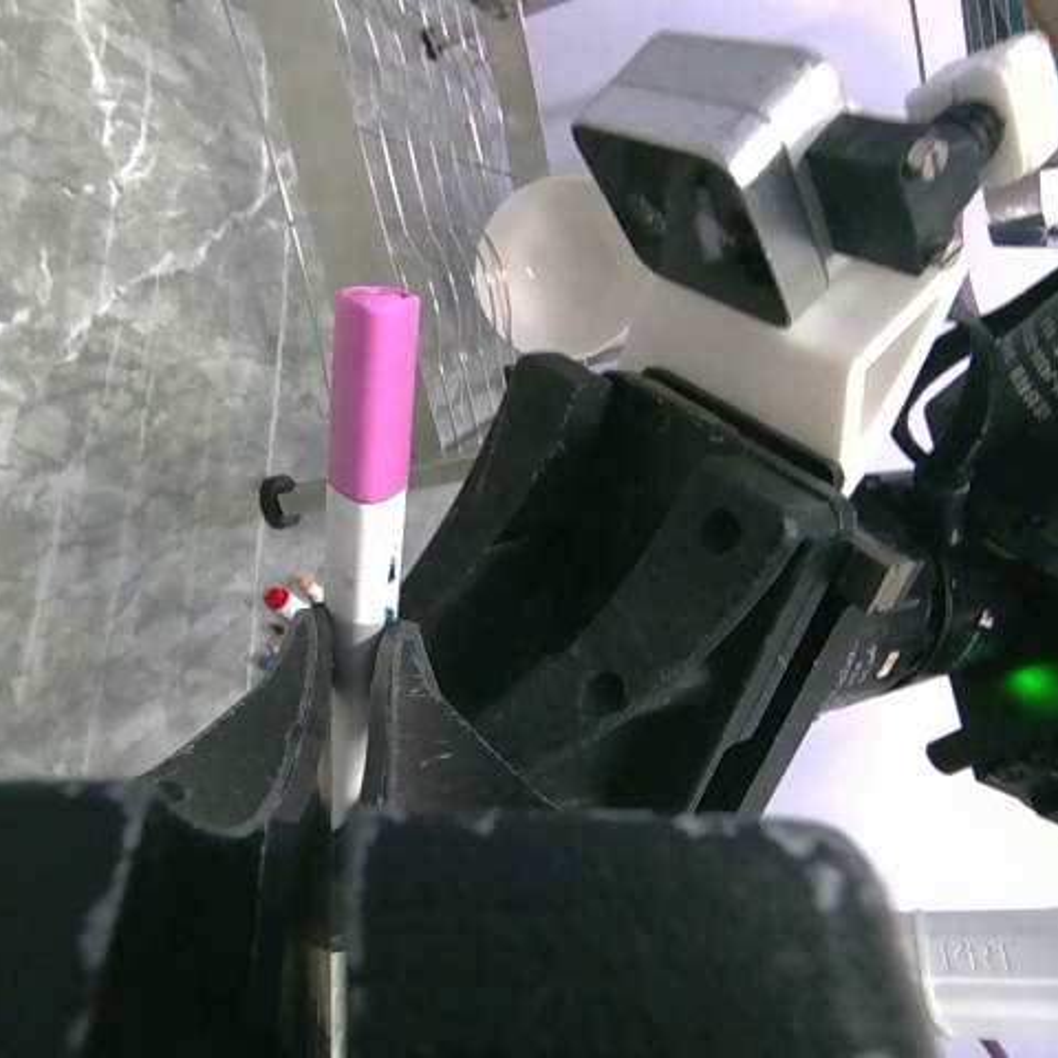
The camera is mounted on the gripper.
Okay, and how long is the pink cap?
3.3 cm, roughly.
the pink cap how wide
It measures about 1.3 cm.
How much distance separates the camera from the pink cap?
Roughly 12.4 cm.
